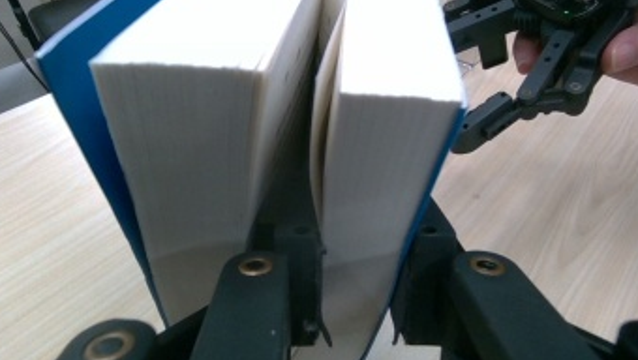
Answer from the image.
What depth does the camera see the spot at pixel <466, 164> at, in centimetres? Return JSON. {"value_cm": 38.3}
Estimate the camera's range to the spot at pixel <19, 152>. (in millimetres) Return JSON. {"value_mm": 394}
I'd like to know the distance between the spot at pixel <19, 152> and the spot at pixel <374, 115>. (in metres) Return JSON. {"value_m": 0.452}
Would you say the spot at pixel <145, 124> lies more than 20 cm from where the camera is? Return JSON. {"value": false}
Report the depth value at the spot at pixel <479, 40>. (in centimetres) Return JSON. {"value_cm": 26.7}
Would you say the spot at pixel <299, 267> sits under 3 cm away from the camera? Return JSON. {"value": false}
